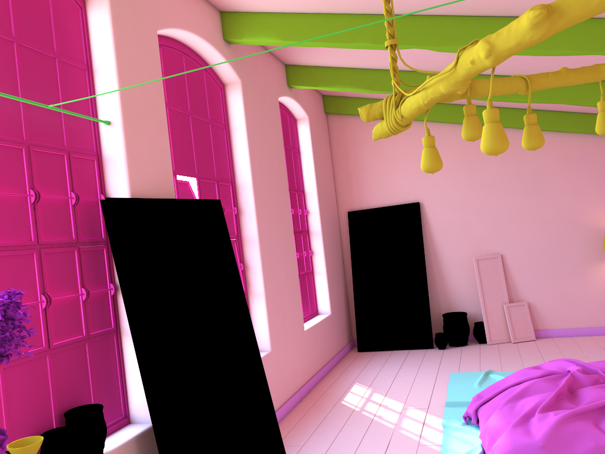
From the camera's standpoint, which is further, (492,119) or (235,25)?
(235,25)

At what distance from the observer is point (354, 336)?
8.57 m

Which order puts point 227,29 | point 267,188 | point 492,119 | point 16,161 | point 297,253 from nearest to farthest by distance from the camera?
1. point 492,119
2. point 16,161
3. point 227,29
4. point 267,188
5. point 297,253

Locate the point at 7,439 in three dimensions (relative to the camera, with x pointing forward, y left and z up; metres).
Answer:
(2.01, 1.13, -0.79)

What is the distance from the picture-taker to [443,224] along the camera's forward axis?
809cm

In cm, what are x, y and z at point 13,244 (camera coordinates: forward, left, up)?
(281, 155, -6)

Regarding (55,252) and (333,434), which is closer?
(55,252)

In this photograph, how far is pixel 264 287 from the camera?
213 inches

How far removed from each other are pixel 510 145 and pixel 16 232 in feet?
22.5

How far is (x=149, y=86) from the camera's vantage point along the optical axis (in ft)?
12.6

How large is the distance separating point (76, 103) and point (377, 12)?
8.79 ft

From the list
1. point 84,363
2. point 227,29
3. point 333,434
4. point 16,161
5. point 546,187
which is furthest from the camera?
point 546,187

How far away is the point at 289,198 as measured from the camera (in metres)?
6.43

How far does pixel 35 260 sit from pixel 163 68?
2191 mm

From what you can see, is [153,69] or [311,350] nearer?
[153,69]

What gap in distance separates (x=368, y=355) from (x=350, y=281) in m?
1.31

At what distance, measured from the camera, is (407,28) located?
4573 millimetres

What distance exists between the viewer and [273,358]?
5.41 meters

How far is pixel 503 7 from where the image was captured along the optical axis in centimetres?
415

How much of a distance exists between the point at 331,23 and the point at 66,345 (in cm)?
350

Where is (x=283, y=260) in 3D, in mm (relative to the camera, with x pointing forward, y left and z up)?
(6003, 220, -320)

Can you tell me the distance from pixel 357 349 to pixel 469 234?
2494 mm

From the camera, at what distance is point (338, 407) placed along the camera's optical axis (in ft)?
18.2
